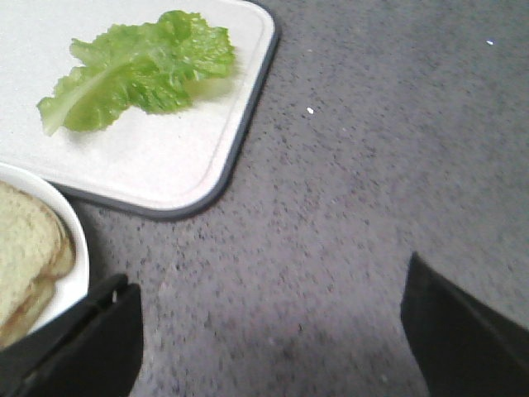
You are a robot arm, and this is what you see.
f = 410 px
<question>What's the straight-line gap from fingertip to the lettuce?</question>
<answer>About 26.0 centimetres from the lettuce.</answer>
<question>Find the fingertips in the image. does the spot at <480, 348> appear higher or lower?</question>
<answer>The spot at <480, 348> is lower in the image.</answer>
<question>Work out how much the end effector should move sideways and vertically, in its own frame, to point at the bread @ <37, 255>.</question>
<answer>The alignment correction needed for the bread @ <37, 255> in the gripper's frame is 12.9 centimetres to the left and 4.5 centimetres down.</answer>
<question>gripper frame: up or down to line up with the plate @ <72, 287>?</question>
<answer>For pointing at the plate @ <72, 287>, the required vertical shift in gripper coordinates is down.</answer>
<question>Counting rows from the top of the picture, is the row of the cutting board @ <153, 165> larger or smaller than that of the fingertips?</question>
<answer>The row number is smaller for the cutting board @ <153, 165>.</answer>
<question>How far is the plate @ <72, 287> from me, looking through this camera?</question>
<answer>About 23.5 centimetres from the camera.</answer>
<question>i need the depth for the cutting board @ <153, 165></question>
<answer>That's 29.2 centimetres.</answer>
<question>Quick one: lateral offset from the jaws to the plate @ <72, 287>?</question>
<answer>Something like 11.3 centimetres to the left.</answer>
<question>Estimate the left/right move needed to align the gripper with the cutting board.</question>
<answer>8.2 centimetres to the left to line up with the cutting board.</answer>
